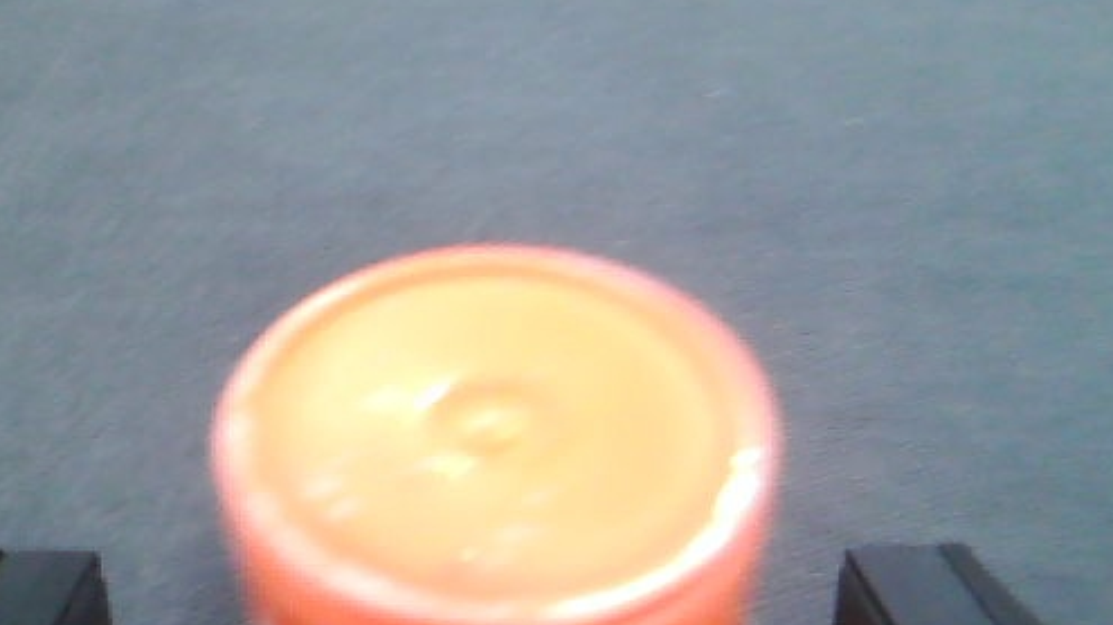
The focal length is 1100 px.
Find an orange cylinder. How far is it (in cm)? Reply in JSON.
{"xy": [493, 459], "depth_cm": 9.4}
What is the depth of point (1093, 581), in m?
0.186
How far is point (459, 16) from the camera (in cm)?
34.3
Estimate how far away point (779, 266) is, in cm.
25.0
